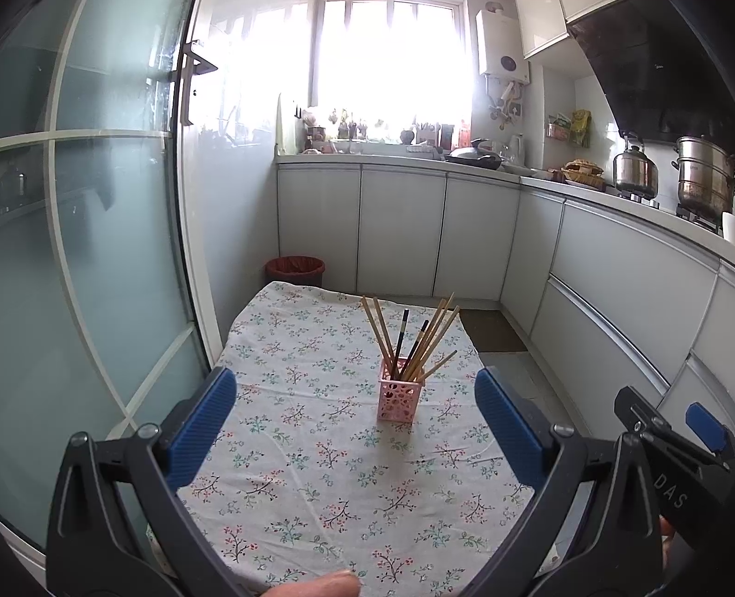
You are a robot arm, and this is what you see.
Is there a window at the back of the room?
Yes, there is.
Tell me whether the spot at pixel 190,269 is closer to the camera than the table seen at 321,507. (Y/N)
N
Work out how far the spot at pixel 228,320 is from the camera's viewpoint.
Approximately 85.7 centimetres.
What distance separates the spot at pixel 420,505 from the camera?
Its depth is about 33.1 centimetres.
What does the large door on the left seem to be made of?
Glass panels in a frame
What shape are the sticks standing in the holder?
Long, thin and straight
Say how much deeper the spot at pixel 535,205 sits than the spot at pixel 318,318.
Something like 30.8 centimetres.
